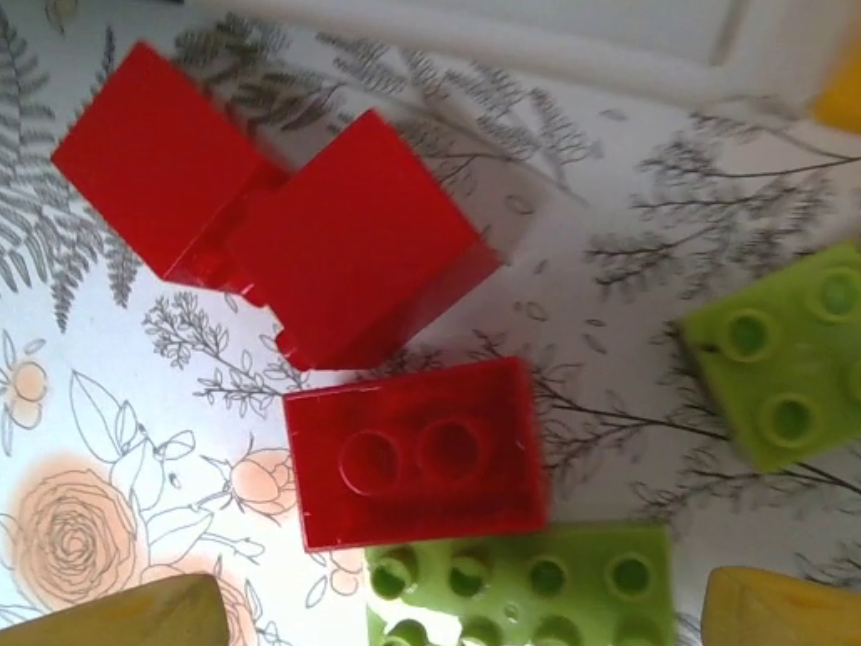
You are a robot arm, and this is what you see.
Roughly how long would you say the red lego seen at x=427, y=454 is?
1.9 inches
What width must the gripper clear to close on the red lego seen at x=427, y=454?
1.2 inches
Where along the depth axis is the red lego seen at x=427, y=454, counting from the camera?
4.9 inches
